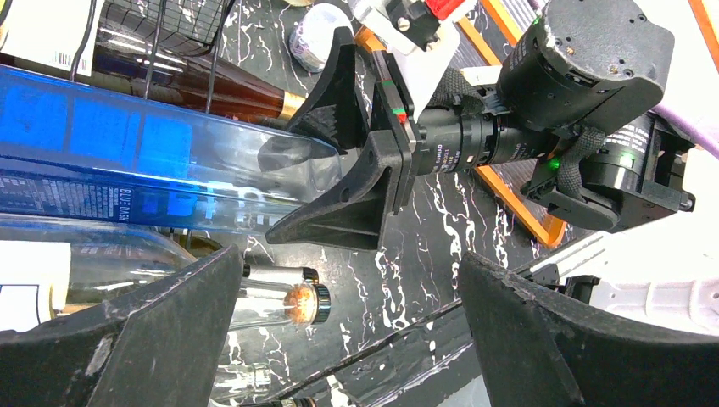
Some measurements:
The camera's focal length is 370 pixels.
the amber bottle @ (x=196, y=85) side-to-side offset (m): 0.136 to the left
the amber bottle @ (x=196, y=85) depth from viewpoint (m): 0.321
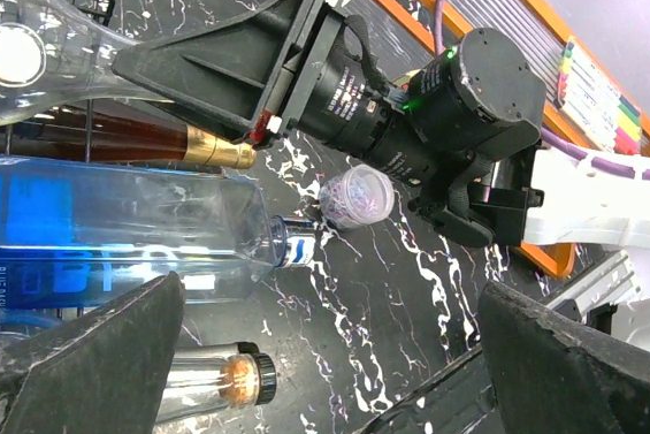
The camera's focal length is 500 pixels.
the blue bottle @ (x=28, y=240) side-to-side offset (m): 0.135 to the left
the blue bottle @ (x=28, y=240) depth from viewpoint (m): 0.221
